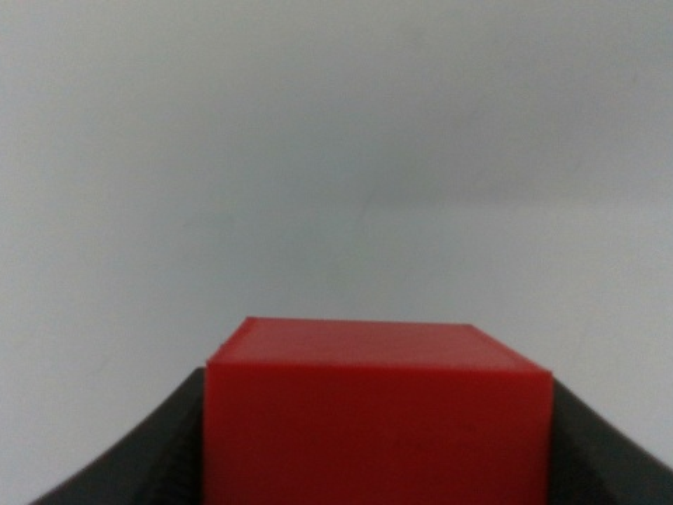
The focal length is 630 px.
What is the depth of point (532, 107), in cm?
24.5
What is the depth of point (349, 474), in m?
0.098
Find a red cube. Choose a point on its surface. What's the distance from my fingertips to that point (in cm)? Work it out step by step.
Where the fingertips would meet: pixel (362, 420), depth ≈ 11.9 cm
Red cube: pixel (365, 413), depth ≈ 9.9 cm
Forward = object depth − fingertip depth = 9.9 − 11.9 = -2.0 cm
Right of the fingertips ≈ -0.1 cm
Down from the fingertips ≈ -0.6 cm
Straight-line distance = √(forward² + right² + down²) = √((-2.0)² + (-0.1)² + (-0.6)²) = 2.1 cm
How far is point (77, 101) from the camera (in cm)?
24.5
